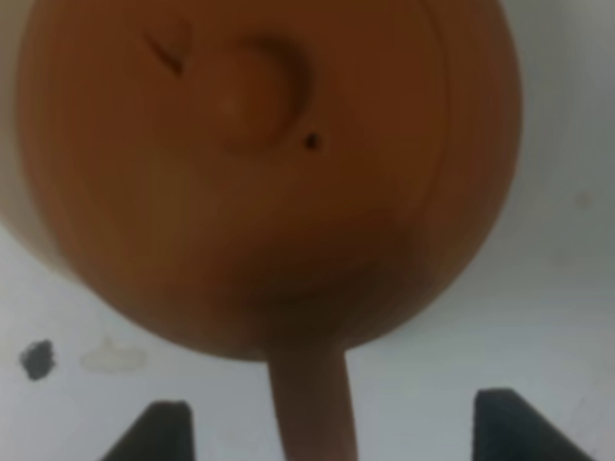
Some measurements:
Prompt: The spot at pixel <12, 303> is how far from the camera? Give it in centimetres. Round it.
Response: It's 19 cm away.

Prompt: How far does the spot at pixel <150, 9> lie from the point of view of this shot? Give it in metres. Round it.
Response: About 0.12 m from the camera.

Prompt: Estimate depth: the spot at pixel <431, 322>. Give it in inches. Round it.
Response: About 8 in.

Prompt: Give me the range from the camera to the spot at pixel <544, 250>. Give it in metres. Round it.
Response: Approximately 0.20 m.

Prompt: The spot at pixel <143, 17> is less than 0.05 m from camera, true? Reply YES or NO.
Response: NO

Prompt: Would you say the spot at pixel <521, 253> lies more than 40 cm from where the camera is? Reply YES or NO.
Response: NO

